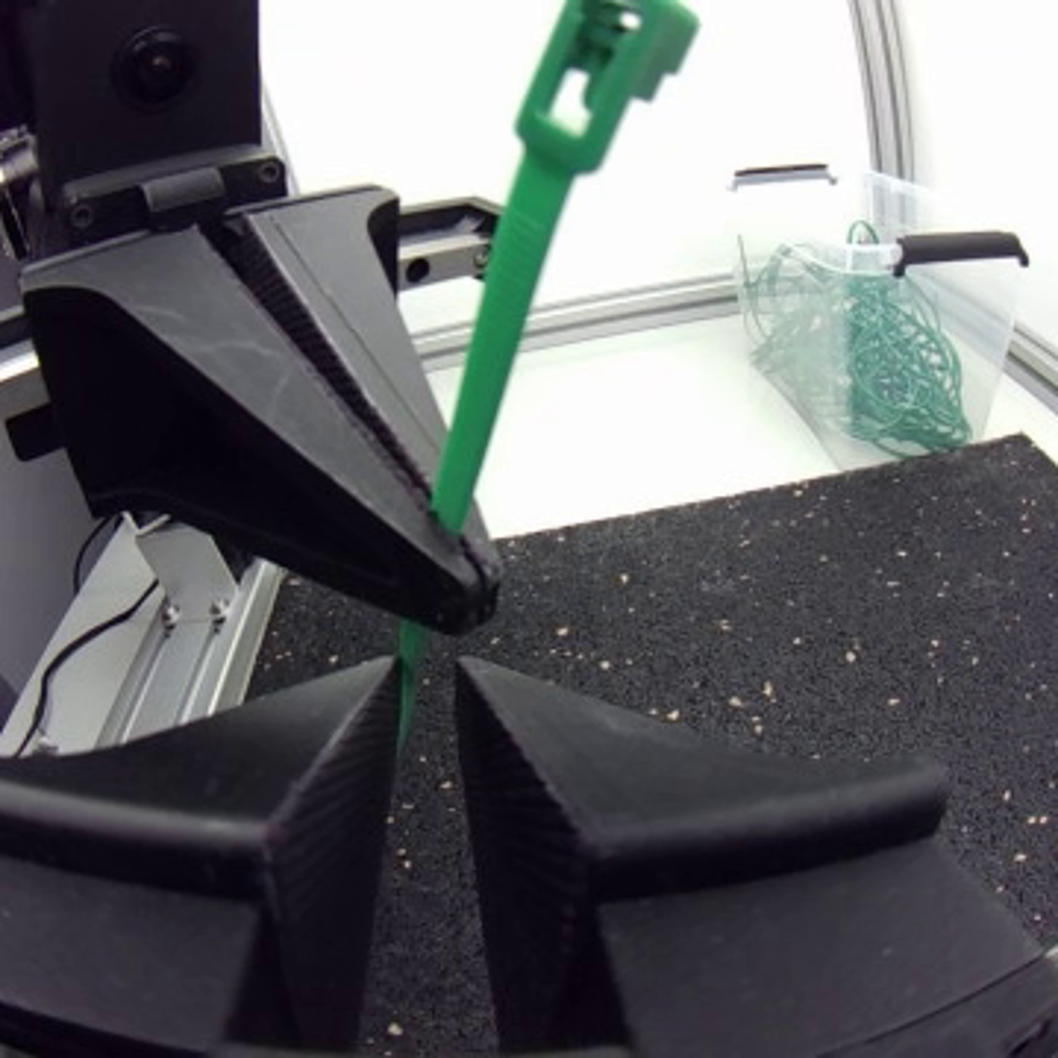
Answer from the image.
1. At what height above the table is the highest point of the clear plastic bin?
16.8 centimetres
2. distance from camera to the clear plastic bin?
34.4 centimetres
